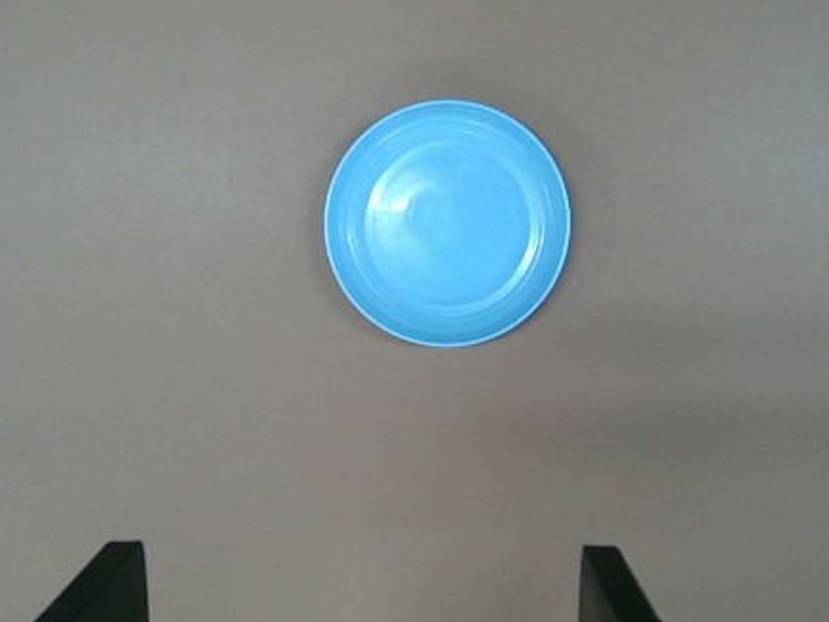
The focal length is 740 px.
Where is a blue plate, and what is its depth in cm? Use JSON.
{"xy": [447, 219], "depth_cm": 62.1}
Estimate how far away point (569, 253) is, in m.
0.624
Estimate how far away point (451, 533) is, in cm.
65.2
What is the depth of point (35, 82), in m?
0.626
